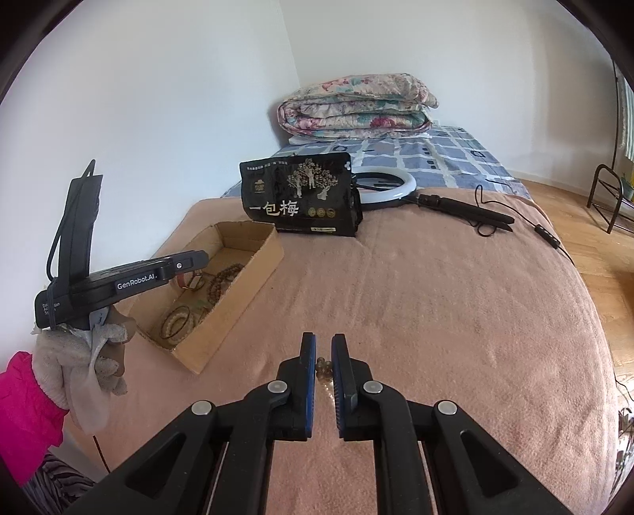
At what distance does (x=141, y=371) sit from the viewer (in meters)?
0.297

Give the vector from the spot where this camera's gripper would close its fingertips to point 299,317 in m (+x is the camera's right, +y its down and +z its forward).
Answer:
(-0.027, 0.020, 0.198)

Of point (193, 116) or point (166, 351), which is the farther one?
point (193, 116)

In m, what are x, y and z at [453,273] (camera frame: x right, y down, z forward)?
(0.203, -0.002, 0.327)

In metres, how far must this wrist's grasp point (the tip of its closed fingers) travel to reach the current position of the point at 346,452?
0.153

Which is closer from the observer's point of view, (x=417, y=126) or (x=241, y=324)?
(x=241, y=324)

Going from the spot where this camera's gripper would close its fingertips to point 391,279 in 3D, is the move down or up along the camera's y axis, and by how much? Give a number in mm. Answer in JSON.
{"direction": "up", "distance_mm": 30}

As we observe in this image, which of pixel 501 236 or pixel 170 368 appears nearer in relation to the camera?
pixel 170 368

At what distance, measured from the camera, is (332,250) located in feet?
1.368

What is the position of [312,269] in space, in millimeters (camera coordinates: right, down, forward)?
(-9, -9, 391)

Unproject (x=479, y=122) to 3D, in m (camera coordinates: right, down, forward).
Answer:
(1.020, -0.969, 1.069)

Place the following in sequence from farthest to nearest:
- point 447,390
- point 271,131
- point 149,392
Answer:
point 271,131, point 149,392, point 447,390

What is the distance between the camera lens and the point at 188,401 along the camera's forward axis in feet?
0.837

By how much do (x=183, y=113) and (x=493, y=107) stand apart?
166.4 cm

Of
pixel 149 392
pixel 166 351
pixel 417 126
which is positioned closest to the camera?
pixel 166 351

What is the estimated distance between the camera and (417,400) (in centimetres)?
21.5

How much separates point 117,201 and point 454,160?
103.3cm

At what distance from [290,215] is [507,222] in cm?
43.2

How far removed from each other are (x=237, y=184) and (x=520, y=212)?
912mm

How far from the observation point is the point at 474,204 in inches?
17.37

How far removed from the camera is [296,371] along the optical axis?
86 millimetres

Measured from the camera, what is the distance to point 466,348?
0.240 metres

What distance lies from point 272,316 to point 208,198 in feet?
1.981

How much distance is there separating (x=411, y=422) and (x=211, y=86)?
1.001m

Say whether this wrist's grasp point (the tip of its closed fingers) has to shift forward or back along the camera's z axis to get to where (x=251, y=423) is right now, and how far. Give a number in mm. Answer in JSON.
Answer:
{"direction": "back", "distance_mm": 73}

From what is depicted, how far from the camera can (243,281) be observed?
0.327 meters

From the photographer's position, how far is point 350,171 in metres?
0.375
